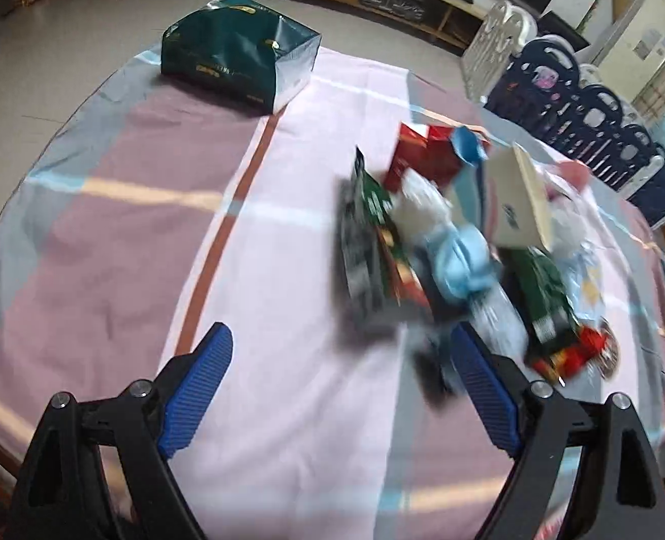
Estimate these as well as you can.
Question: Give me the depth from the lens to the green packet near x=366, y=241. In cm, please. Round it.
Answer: Approx. 19 centimetres

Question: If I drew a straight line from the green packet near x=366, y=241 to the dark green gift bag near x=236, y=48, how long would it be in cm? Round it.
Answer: Approx. 22 centimetres

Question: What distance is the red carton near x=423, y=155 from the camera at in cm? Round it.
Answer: Approx. 24 centimetres

